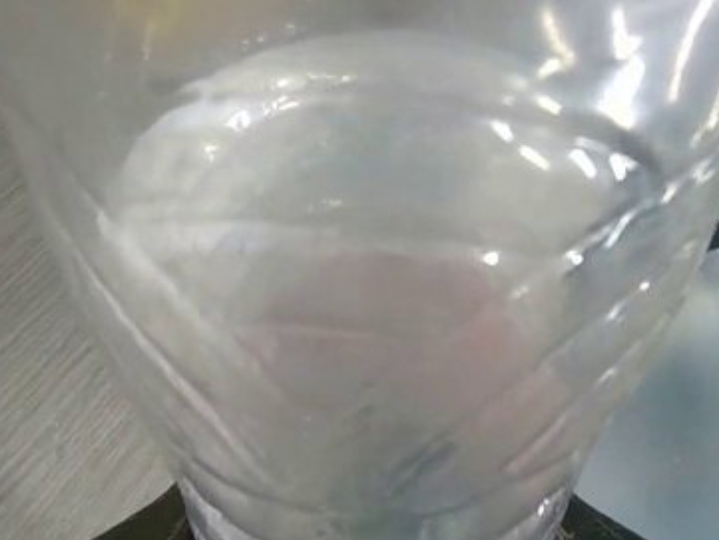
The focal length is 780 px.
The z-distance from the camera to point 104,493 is 321 millimetres.
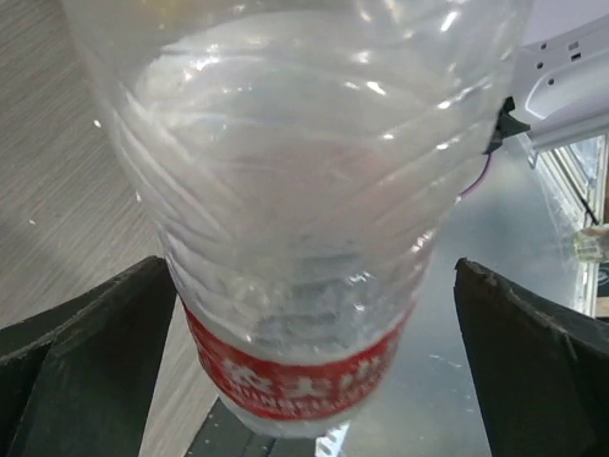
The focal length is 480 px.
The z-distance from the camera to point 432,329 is 534 millimetres.
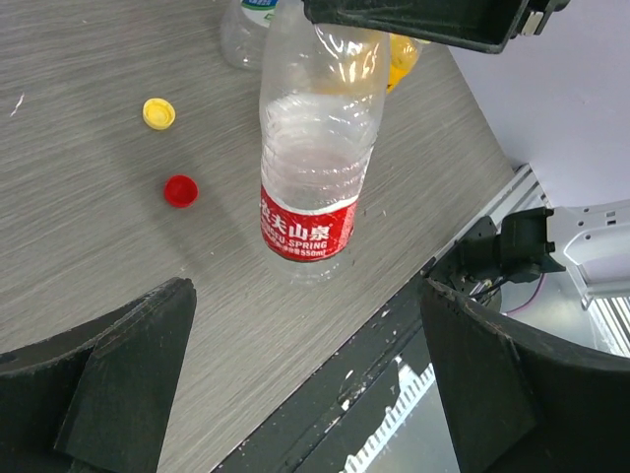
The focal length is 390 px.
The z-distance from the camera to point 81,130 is 360 millimetres.
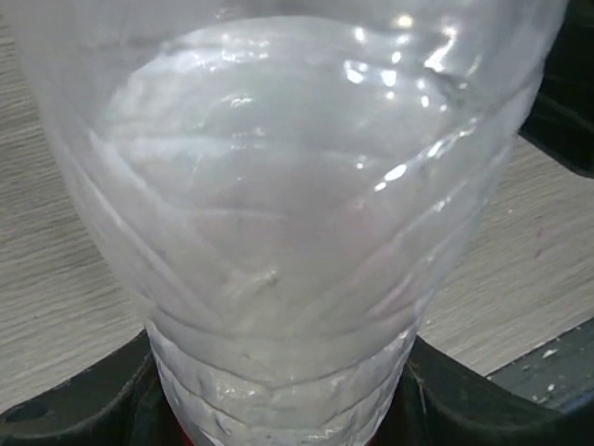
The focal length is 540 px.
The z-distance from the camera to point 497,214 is 352 millimetres.
